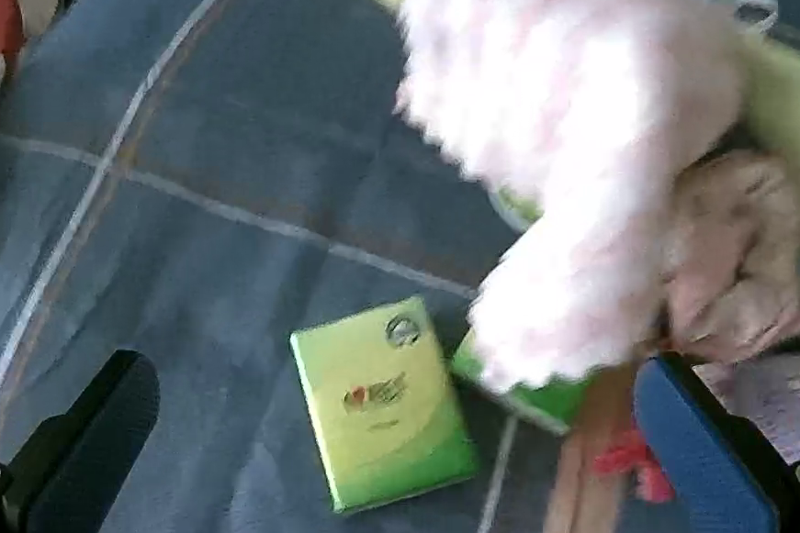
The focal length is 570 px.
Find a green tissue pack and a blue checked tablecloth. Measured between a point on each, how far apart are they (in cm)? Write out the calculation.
Green tissue pack: pixel (383, 414), depth ≈ 16.7 cm
Blue checked tablecloth: pixel (231, 152), depth ≈ 24.1 cm
Difference in the image plane ≈ 11.0 cm
Depth difference = 24.1 - 16.7 = 7.4 cm
Straight-line distance = √(difference in the image plane² + depth difference²) = √(11.0² + 7.4²) = 13.3 cm
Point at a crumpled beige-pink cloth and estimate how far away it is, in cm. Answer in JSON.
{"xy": [737, 253], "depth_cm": 16.8}
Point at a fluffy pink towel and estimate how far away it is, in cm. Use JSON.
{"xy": [571, 116], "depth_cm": 13.6}
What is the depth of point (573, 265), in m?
0.128
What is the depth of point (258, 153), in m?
0.240
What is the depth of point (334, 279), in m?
0.214
